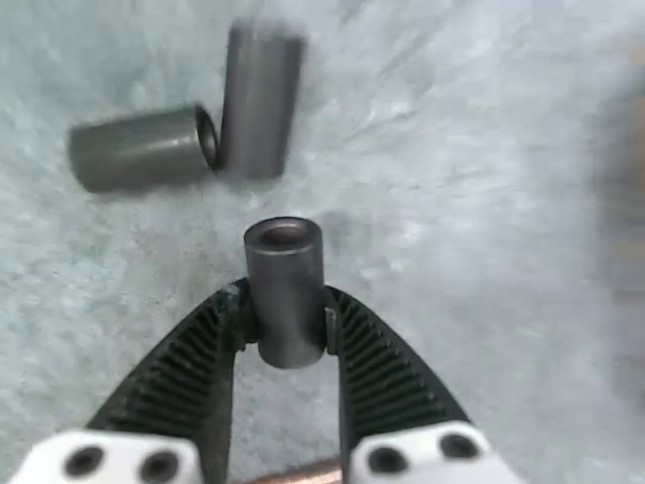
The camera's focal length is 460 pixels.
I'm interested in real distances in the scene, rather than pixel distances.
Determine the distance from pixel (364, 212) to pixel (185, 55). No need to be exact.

6 centimetres

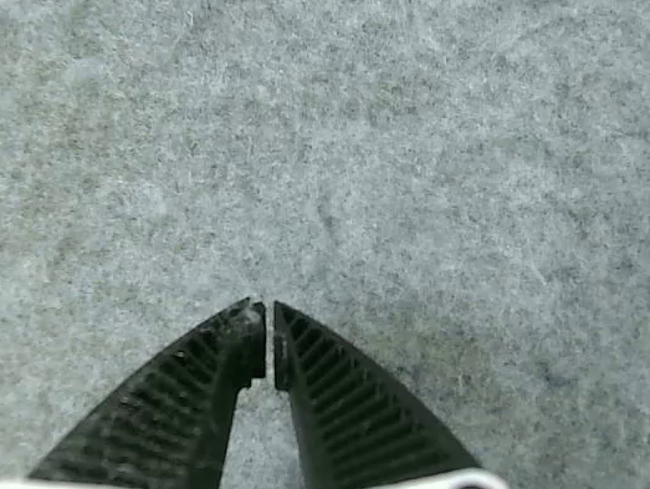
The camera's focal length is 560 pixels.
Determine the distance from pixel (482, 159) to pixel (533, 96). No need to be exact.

3 centimetres

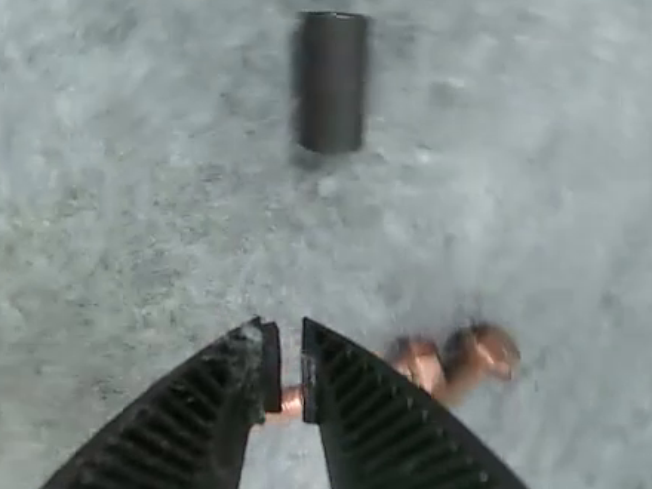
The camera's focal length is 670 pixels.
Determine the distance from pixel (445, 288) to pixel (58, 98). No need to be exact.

12 centimetres

